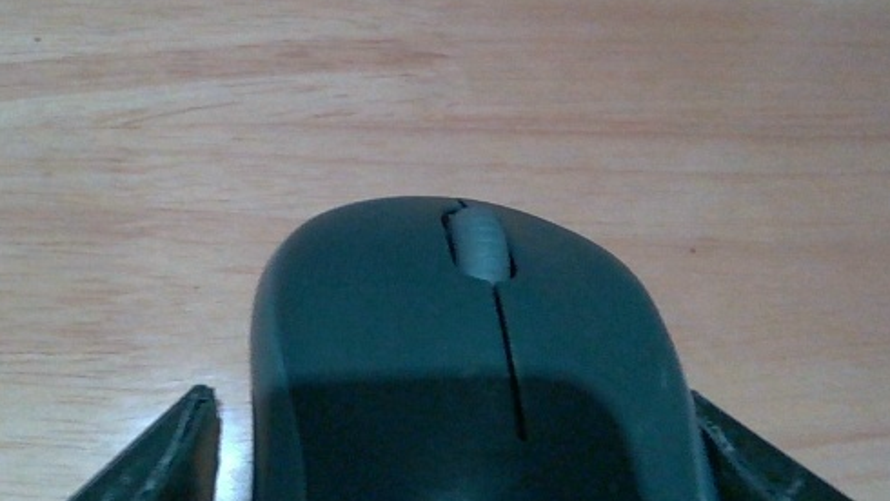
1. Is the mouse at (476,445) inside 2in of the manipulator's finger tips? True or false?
True
